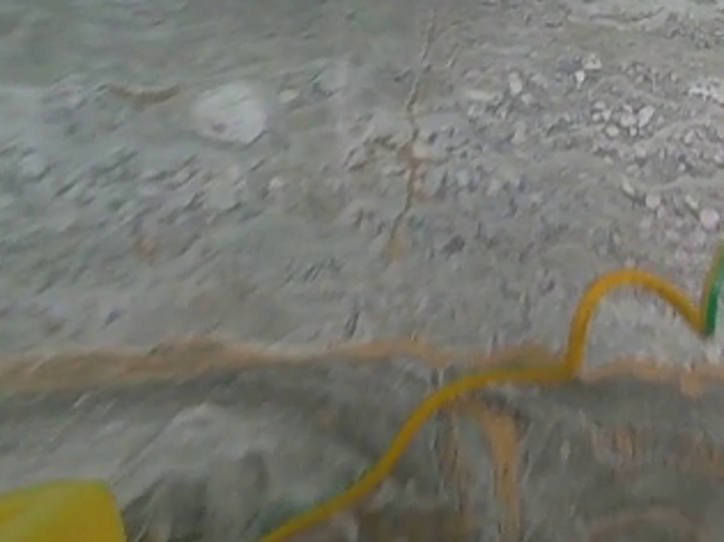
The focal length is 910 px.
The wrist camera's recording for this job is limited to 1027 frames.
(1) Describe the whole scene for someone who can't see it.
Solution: A grey, stone-like surface with pale speckles and brownish veins fills the view. A yellow cable rises from the bottom edge and loops toward the right side, where a bit of green shows. Part of a bright yellow object pokes in at the bottom left corner.
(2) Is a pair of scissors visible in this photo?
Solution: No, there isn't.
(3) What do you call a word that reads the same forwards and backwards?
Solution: A word that reads the same in both directions is called a palindrome.
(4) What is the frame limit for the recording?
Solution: The recording is limited to 1027 frames.
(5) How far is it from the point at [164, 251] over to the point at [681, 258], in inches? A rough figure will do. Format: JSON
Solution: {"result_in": 3}
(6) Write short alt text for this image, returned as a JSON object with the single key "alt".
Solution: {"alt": "A yellow cable curving across a mottled grey surface with brownish streaks"}
